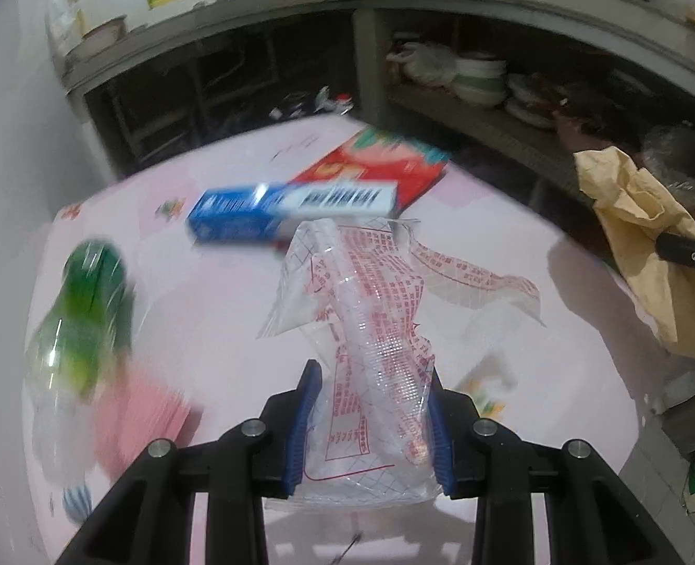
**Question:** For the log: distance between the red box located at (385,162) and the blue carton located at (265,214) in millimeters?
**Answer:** I get 161 mm.

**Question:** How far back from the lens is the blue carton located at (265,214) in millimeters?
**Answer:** Approximately 264 mm.

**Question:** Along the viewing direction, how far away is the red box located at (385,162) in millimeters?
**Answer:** The camera is 348 mm from the red box located at (385,162).

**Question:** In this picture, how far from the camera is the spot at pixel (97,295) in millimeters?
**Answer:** It's roughly 186 mm from the lens.

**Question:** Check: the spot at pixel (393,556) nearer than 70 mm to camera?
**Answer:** No

